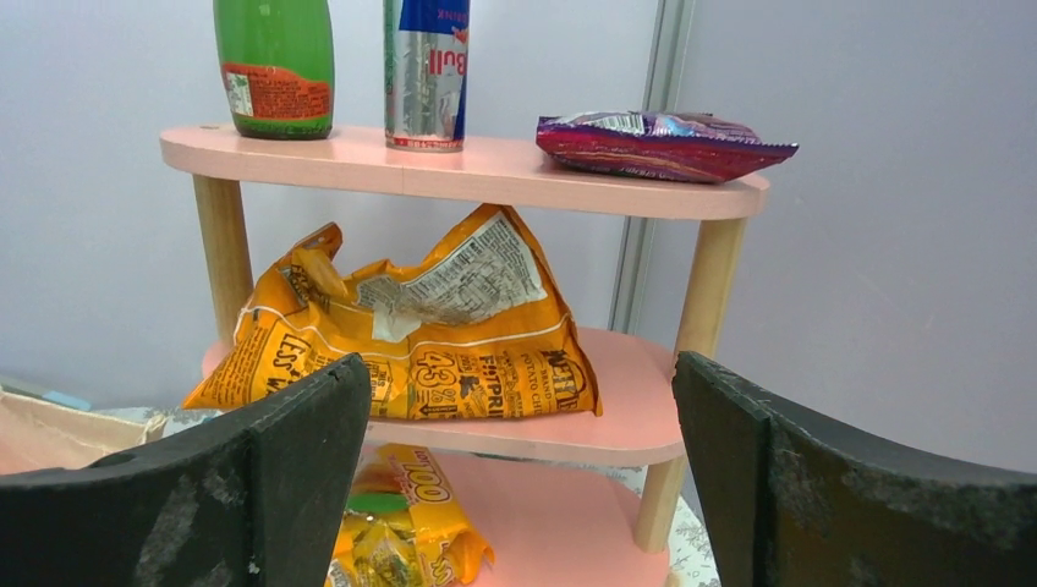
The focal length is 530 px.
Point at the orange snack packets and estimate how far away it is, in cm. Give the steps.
Position in the image: (417, 332)
Edge pixels: (238, 315), (570, 310)
Size in the image = √((570 − 238)² + (315 − 310)²) = 332 px
Real size ≈ 22.9 cm
Distance = focal length × real size ÷ size in the image = 530 × 22.9 ÷ 332 = 36.6 cm
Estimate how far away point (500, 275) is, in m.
0.34
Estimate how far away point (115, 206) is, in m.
0.56
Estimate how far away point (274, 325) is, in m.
0.34
